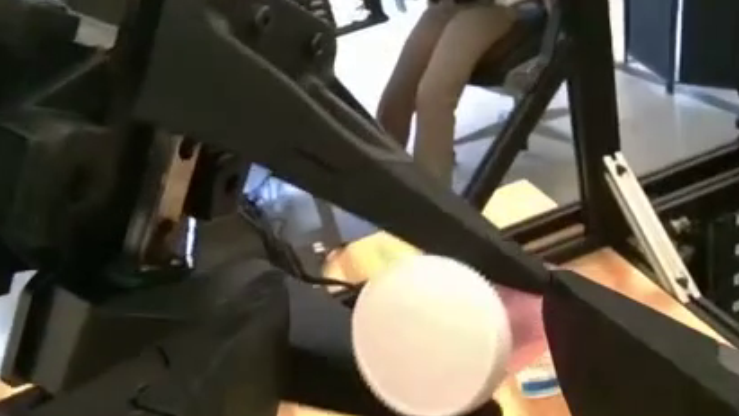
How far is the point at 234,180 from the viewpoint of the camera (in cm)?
14.7

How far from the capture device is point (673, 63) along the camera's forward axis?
2.802 meters

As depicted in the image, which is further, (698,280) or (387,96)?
(387,96)

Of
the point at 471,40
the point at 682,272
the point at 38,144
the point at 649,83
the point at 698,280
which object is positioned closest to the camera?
the point at 38,144

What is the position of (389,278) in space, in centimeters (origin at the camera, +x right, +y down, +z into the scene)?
(0.3, 1.1, 9.4)

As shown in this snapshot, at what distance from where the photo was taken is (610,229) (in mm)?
615

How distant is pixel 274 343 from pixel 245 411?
14 millimetres

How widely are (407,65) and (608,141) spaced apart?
1.615 m

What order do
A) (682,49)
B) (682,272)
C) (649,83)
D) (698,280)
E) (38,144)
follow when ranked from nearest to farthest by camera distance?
(38,144) → (682,272) → (698,280) → (682,49) → (649,83)

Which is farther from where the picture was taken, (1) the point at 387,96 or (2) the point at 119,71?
(1) the point at 387,96

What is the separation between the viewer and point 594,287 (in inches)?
3.81

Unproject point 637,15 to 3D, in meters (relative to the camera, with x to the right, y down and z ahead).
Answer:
(1.362, -0.981, 2.946)

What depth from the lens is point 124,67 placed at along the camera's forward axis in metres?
0.108

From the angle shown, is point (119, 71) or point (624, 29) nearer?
point (119, 71)

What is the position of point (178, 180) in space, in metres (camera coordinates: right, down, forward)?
(-0.043, -0.006, 0.129)

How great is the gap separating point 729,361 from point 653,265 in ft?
1.782

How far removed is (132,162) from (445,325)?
0.232 ft

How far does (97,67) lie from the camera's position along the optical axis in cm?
11.0

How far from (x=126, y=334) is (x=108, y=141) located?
3.6 centimetres

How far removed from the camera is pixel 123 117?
111mm

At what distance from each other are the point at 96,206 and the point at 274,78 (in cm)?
4.5

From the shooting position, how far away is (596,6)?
50.6cm

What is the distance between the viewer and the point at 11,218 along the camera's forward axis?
102 millimetres
